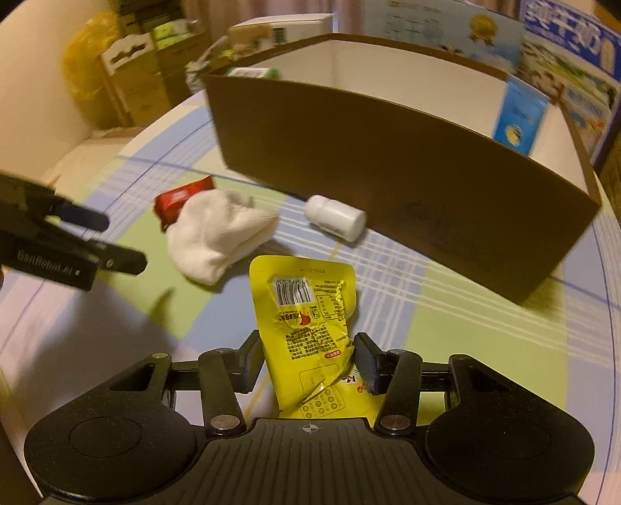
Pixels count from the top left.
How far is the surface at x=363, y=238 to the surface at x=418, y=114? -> ~0.120 metres.
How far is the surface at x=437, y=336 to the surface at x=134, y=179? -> ~0.395 metres.
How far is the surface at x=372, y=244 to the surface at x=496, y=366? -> ~0.141 metres.
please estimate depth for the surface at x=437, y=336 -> ~0.188 metres.
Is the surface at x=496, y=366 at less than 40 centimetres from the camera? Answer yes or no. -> Yes.
